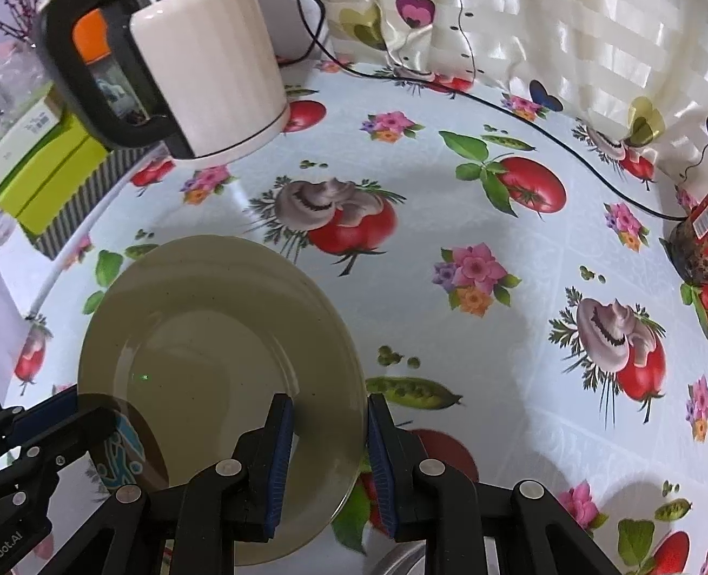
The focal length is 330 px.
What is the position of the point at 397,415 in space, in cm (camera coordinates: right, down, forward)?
(2.6, 7.1, 17.7)

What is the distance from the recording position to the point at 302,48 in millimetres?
367

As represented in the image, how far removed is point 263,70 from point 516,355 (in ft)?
1.00

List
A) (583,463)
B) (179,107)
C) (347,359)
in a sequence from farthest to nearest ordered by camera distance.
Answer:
(179,107), (583,463), (347,359)

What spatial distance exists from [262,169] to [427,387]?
0.23m

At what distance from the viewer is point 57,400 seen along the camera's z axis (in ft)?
0.37

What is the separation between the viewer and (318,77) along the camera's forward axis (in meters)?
0.36

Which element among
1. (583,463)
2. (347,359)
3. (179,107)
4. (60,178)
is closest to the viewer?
(347,359)

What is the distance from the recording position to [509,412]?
17.1 cm

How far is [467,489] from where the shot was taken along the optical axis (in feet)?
0.21

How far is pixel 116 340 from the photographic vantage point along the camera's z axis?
0.432 ft

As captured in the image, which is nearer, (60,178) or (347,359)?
(347,359)

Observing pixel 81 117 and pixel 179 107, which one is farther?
pixel 179 107

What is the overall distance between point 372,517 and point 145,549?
0.14 metres

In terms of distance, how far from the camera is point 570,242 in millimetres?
222

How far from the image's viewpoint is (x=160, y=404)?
12.7cm

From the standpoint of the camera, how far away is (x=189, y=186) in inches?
11.16

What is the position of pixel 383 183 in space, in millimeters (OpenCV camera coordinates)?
(24, -84, 258)

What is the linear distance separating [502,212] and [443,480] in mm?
219

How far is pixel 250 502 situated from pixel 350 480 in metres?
0.05

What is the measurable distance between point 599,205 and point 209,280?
316 mm

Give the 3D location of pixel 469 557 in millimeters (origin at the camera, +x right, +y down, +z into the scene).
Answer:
(23, 49, 44)

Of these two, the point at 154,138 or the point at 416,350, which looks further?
the point at 154,138
